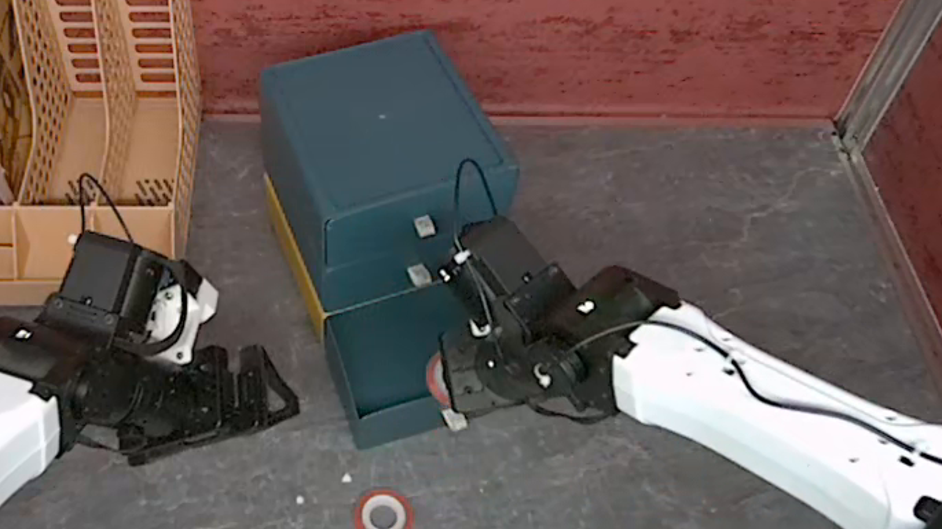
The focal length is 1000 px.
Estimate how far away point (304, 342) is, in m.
1.033
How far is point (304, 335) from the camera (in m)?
1.036
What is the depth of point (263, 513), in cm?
91.7
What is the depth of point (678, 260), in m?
1.112
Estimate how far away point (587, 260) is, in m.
1.122
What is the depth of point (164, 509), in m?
0.920
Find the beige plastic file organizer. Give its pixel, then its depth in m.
(91, 138), 1.195 m
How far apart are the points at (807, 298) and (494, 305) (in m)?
0.572
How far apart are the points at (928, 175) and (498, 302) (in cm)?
73.2
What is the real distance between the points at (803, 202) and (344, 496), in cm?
65.4
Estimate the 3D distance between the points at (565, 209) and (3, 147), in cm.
62.9
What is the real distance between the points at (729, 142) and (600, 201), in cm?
19.9
